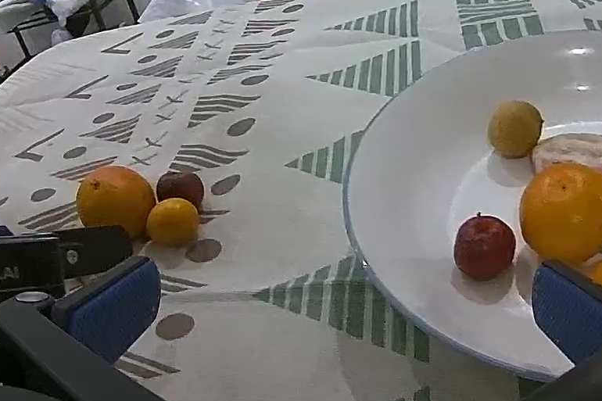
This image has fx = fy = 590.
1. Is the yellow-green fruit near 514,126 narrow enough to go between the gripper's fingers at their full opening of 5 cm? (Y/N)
Y.
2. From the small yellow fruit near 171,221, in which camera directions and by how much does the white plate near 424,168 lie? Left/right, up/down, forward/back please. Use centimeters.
Right 12.0 cm, up 2.8 cm, back 1.3 cm.
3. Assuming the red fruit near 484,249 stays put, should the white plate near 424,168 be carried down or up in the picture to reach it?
Down.
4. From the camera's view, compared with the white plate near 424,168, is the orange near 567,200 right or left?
Right.
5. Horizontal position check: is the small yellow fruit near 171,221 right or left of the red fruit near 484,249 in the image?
Left.
